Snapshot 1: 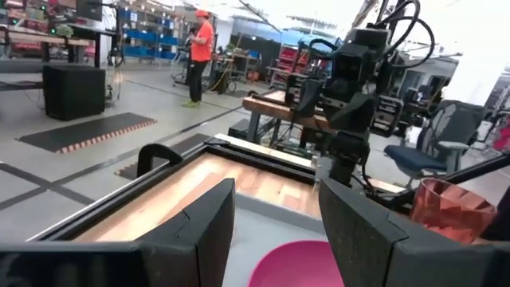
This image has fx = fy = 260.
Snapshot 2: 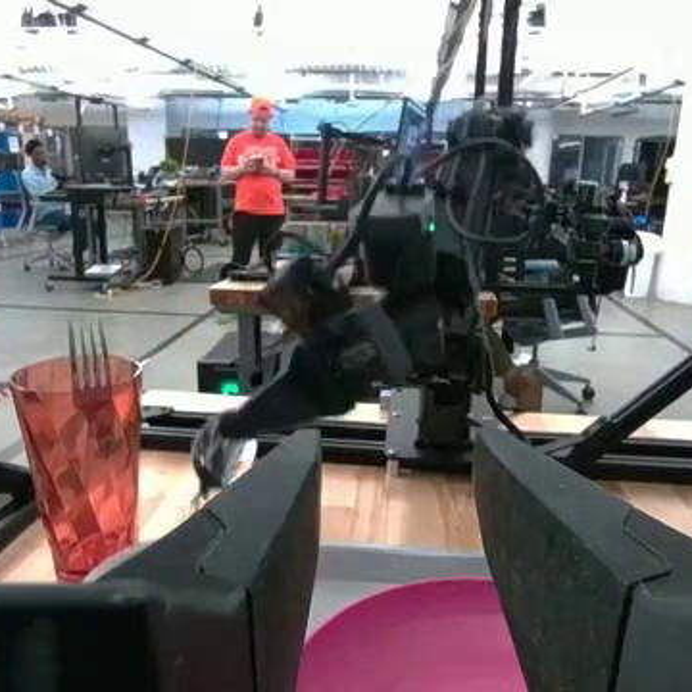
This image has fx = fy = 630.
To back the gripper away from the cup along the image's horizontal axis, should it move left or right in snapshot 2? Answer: Right
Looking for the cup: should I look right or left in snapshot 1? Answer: Right
